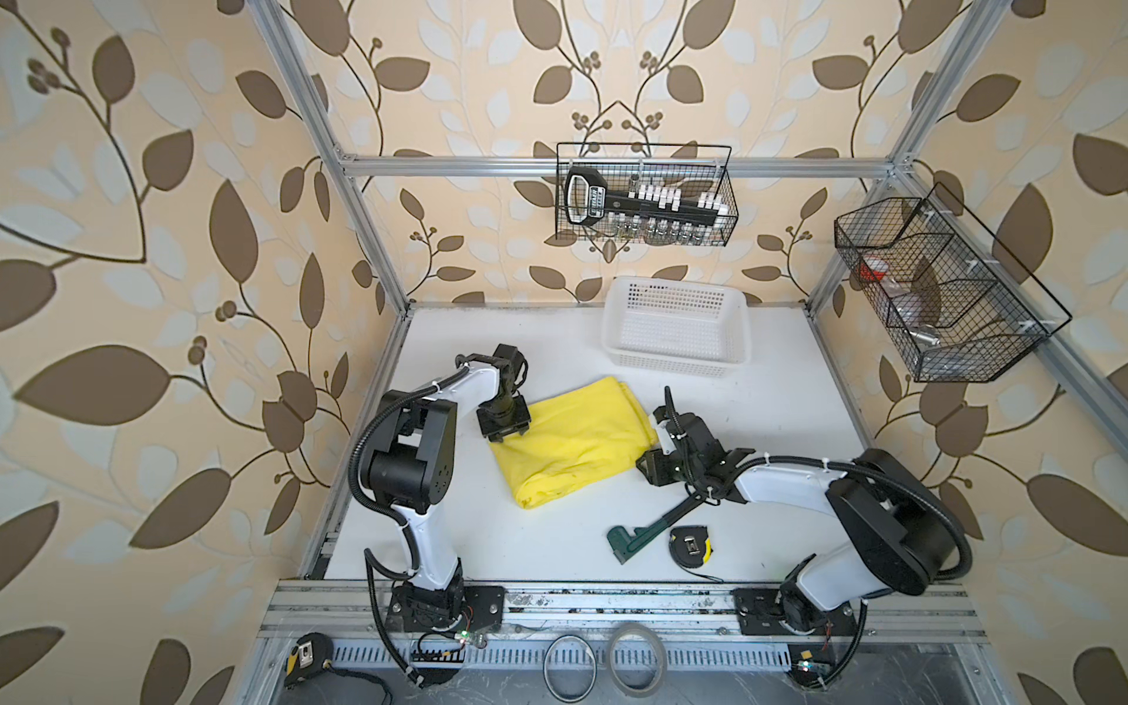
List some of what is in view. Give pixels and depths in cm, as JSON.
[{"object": "white plastic basket", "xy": [663, 324], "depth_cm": 118.3}]
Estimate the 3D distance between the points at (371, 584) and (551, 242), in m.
0.818
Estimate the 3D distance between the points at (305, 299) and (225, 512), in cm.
38.8
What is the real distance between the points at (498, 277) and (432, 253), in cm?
18.1
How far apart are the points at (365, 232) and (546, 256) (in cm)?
44.3
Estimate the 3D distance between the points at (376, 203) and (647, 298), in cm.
71.1
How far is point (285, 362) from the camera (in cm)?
80.9
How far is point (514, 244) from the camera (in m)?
1.103
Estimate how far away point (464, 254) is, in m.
1.130
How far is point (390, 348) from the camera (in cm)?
119.6
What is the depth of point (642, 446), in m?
0.923
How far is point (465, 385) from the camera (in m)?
0.616
